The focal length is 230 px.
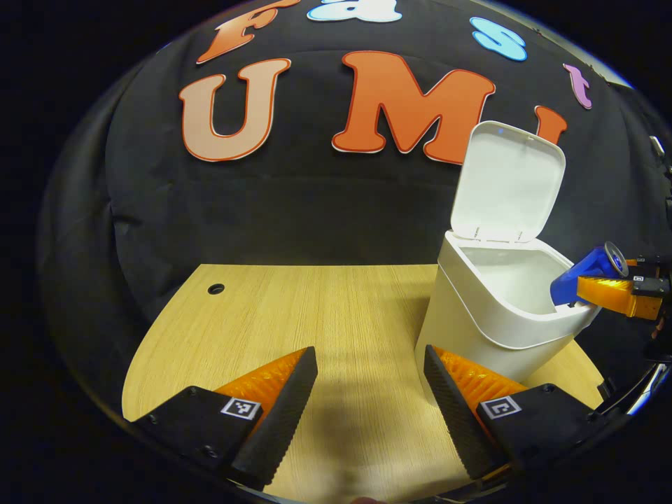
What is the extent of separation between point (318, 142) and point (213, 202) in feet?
1.064

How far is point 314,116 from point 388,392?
2.109 feet

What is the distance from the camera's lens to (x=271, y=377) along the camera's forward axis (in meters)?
0.098

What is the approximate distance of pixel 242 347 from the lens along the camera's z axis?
0.396 metres

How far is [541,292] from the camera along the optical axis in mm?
248

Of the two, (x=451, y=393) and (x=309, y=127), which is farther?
(x=309, y=127)

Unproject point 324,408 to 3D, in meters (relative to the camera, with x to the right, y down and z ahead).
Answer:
(-0.032, 0.295, 0.290)

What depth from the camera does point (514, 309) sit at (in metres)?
0.131

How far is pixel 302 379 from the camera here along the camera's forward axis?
106 mm

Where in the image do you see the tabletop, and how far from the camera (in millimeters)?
[285,309], 503 millimeters

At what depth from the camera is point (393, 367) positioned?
1.181 ft

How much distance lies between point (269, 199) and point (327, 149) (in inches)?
7.67

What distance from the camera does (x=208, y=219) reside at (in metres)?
0.555

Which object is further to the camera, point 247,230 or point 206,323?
point 247,230

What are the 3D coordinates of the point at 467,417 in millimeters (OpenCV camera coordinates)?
(49, 75, 53)

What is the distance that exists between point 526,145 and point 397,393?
494 mm

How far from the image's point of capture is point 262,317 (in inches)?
18.77

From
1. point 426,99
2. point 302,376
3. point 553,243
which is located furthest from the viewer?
point 553,243
